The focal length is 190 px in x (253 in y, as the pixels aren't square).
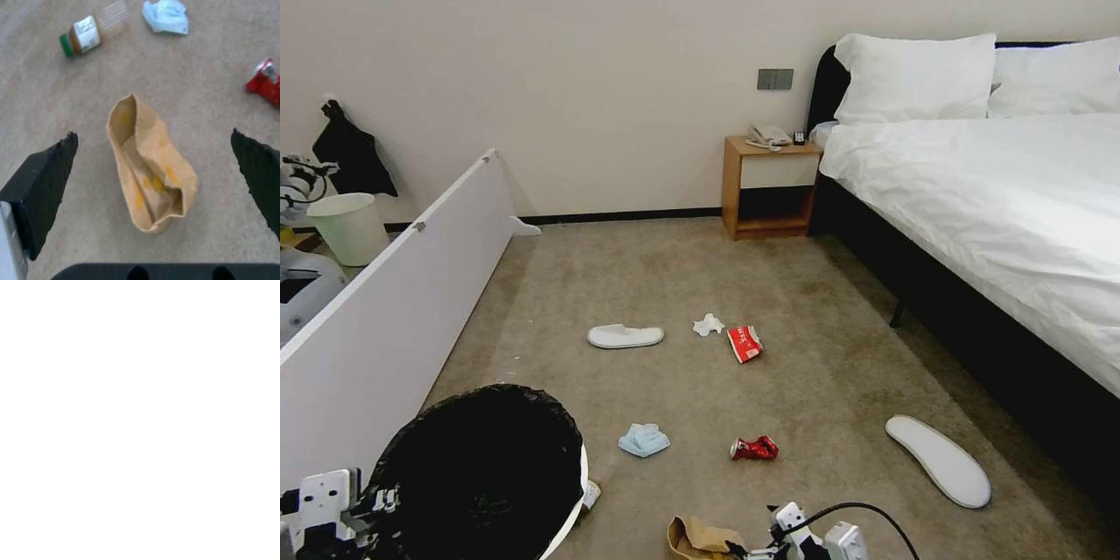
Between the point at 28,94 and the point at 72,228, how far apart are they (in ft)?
0.89

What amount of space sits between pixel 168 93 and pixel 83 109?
0.614ft

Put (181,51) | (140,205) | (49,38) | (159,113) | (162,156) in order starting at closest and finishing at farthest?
(140,205) < (162,156) < (159,113) < (181,51) < (49,38)

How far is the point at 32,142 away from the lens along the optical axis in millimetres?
395

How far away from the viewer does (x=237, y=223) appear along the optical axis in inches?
11.69

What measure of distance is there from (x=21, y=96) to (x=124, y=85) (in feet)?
0.81

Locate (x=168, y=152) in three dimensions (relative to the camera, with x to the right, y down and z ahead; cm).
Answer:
(5.1, 1.7, 34.2)

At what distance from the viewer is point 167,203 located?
0.996 ft

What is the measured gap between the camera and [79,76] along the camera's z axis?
44.5 cm

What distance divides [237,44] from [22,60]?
532mm

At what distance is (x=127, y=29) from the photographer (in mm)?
485

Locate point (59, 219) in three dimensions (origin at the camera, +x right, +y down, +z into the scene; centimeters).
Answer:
(-14.0, 10.4, 33.0)

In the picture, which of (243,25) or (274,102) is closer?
(274,102)

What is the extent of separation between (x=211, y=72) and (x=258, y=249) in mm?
268

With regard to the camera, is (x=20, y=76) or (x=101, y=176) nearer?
(x=101, y=176)

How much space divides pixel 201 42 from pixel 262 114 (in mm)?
183

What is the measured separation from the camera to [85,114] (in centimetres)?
40.6

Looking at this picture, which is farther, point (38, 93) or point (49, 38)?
point (49, 38)

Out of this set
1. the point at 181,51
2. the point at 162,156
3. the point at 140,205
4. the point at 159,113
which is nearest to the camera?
the point at 140,205

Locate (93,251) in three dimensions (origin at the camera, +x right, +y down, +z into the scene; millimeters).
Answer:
(-76, 136, 306)

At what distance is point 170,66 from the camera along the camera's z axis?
1.399ft

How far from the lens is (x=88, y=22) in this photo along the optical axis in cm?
43.2

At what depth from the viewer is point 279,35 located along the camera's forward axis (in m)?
0.42
